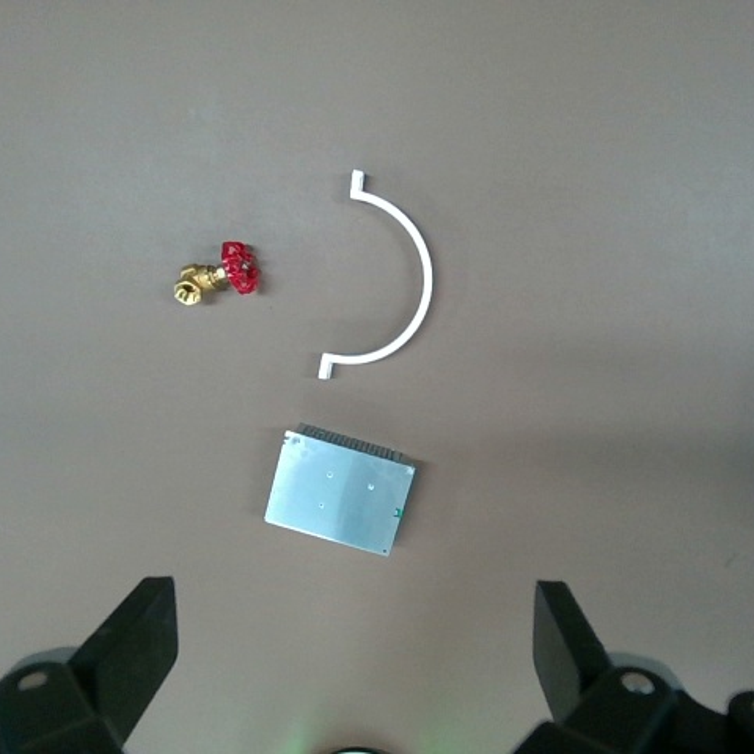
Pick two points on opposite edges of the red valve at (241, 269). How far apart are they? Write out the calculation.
Real span ≈ 4.7 cm
Endpoints: (230, 243), (250, 290)
Apparent span = √((250 - 230)² + (290 - 243)²) = 51 px
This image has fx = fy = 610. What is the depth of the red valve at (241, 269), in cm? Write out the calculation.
Depth = focal length · real span / apparent span = 610 · 4.7 / 51 = 56.2 cm
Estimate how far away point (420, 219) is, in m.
0.579
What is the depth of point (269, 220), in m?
0.587
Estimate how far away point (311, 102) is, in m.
0.565
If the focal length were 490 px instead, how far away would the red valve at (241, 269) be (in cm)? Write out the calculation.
Depth = focal length · real span / apparent span = 490 · 4.7 / 51 = 45.2 cm
